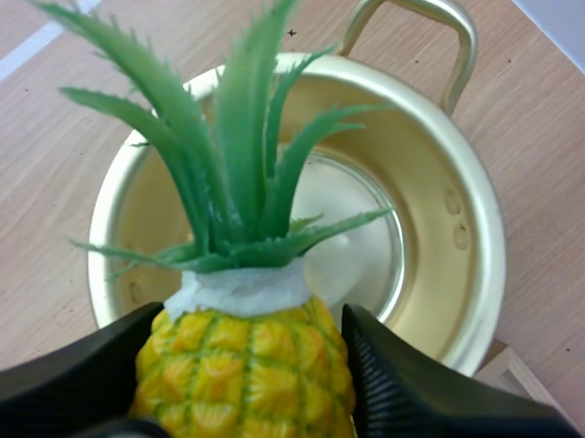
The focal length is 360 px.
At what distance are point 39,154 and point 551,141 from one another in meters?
0.314

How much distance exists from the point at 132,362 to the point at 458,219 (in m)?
0.126

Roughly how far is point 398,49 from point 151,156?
0.533ft

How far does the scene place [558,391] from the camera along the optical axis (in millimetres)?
195

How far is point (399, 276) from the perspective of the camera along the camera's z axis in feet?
0.640

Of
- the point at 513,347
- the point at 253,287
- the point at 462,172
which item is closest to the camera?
the point at 253,287

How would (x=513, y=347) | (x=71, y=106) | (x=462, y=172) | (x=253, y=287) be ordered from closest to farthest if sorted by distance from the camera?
(x=253, y=287) < (x=462, y=172) < (x=513, y=347) < (x=71, y=106)

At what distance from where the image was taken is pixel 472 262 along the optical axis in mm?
136

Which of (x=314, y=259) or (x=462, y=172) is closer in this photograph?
(x=462, y=172)

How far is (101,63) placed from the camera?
0.739 ft

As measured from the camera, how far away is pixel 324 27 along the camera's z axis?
0.723 feet

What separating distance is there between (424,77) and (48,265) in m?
0.258

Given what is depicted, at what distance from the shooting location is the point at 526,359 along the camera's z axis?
0.197m

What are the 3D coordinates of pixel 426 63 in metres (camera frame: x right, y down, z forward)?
(0.081, -0.098, 0.215)

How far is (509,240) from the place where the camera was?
20.4 cm

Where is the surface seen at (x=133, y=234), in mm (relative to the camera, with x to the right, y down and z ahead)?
(-71, 6, 156)

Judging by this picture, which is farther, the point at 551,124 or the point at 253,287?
the point at 551,124

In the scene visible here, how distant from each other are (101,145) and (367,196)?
0.551 feet

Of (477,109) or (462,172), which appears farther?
(477,109)

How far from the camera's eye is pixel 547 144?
0.207 metres

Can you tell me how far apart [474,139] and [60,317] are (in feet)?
0.889

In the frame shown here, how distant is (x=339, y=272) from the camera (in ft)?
0.665

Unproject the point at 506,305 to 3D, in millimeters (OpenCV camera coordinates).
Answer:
(121, 47, 200)
